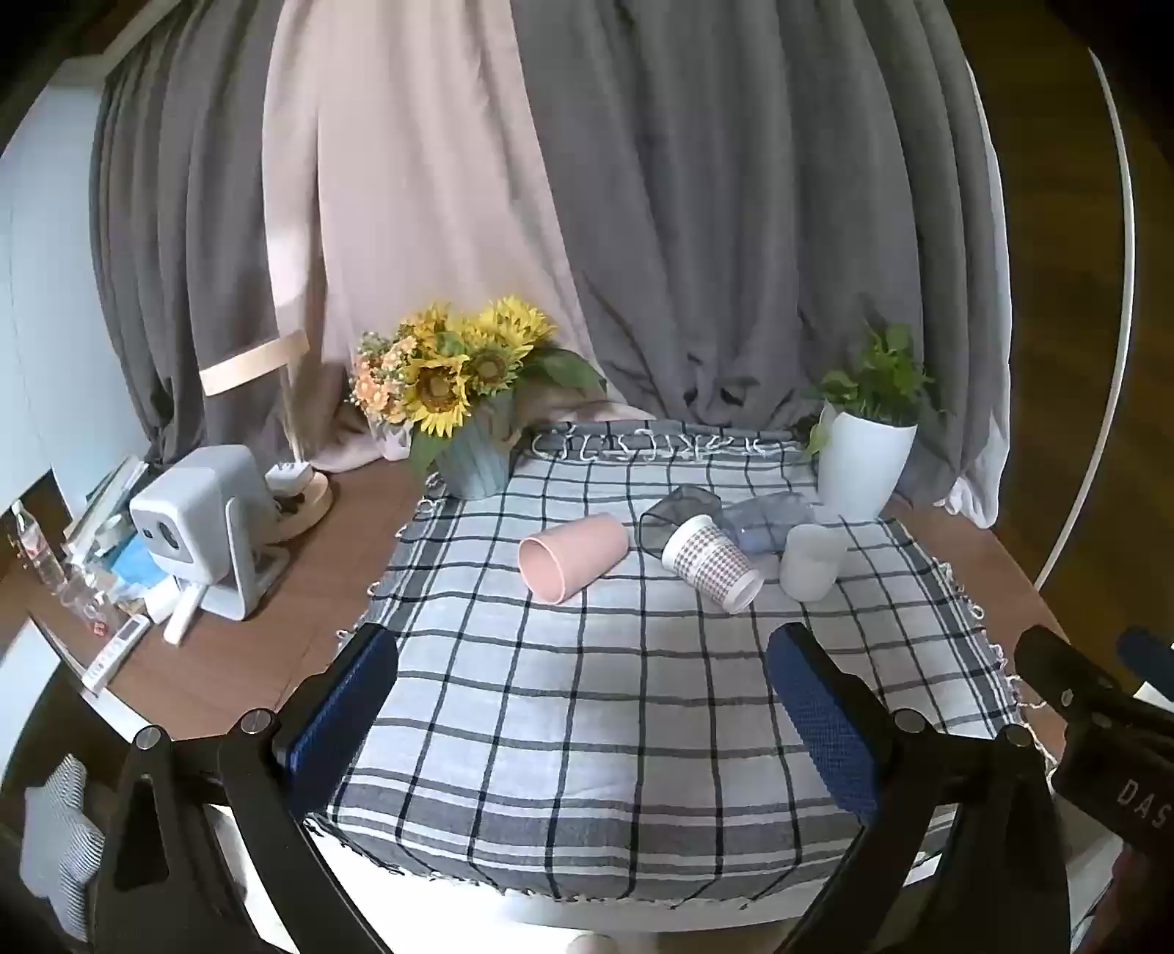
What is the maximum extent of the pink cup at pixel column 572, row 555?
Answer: 11.9 centimetres
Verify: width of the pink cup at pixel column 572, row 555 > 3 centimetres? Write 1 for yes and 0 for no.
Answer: 1
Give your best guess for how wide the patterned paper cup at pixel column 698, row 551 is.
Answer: 5.9 centimetres
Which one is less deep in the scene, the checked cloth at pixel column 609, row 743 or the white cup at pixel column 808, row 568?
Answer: the checked cloth
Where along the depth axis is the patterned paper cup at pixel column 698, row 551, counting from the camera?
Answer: 43.6 centimetres
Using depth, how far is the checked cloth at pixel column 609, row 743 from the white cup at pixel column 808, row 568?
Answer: 25.3 centimetres
